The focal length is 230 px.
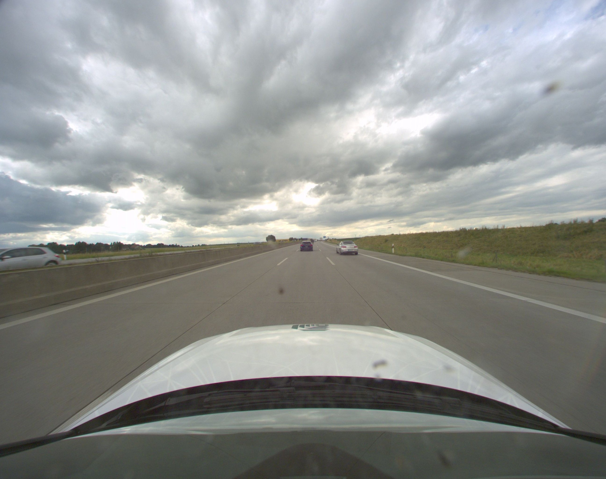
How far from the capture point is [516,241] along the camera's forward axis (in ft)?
107

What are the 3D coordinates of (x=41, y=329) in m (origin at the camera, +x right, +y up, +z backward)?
(-4.80, -1.62, -4.09)

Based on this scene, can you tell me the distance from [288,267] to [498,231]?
147 ft

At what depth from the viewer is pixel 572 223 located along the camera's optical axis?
29073mm

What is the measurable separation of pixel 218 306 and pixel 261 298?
3.54 ft

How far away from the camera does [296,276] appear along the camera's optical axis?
31.5 feet

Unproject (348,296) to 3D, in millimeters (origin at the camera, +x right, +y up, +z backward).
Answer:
(1091, -1536, -6009)

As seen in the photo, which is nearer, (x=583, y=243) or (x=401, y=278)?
(x=401, y=278)

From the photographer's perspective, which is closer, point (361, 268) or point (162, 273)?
point (162, 273)

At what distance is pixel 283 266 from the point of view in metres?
13.5

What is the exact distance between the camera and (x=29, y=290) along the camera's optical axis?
5.28 m

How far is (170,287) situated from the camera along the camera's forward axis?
7.87m

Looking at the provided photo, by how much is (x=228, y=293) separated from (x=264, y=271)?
4603 millimetres

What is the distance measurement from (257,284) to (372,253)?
19.4m

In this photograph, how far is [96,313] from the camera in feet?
16.2

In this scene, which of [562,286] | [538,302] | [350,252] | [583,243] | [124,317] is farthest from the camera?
[583,243]

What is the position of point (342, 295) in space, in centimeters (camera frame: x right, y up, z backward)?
(95, -154, -617)

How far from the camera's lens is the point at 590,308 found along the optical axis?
15.6 ft

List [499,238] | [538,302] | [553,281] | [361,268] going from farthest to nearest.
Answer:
[499,238]
[361,268]
[553,281]
[538,302]

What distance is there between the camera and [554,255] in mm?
25826

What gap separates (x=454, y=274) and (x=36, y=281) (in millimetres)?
13269

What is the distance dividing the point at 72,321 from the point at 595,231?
43090mm

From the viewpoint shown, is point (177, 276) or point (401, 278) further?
point (177, 276)
